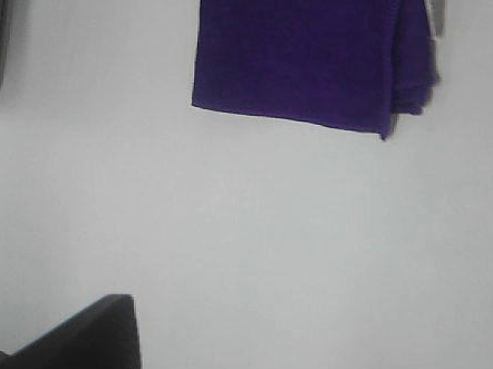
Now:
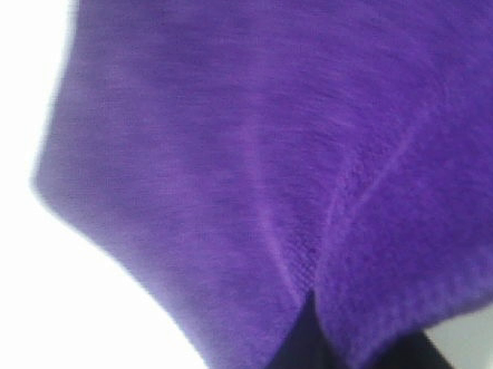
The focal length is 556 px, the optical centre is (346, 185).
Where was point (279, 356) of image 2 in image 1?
on the gripper
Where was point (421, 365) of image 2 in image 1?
on the gripper
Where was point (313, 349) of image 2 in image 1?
on the gripper
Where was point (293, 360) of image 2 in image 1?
on the gripper
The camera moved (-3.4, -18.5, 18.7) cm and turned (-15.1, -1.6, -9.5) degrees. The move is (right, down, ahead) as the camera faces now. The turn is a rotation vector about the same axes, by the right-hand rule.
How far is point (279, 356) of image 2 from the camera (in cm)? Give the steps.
In image 1: it moves with the camera, so can't triangulate
Estimated depth ≈ 8.9 cm
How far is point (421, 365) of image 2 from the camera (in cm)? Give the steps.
In image 1: it moves with the camera, so can't triangulate
Estimated depth ≈ 8.5 cm
